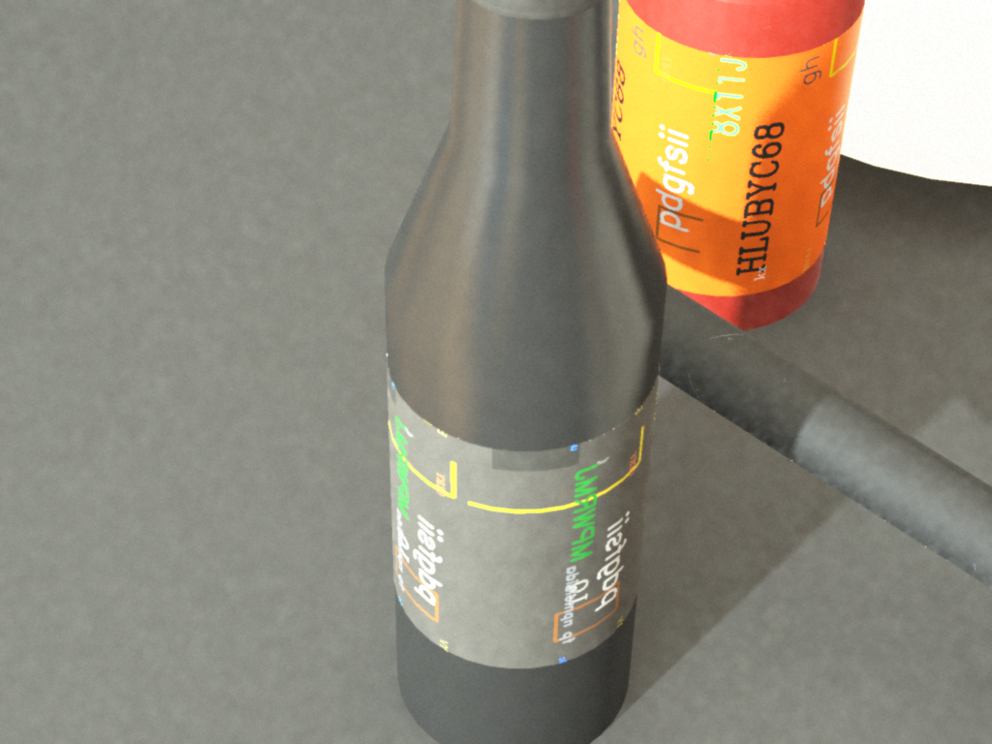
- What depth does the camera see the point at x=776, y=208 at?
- 60.1 cm
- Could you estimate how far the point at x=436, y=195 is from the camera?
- 42.1 cm
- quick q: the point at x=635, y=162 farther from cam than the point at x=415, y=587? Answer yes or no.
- yes
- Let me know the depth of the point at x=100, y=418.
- 60.4 cm
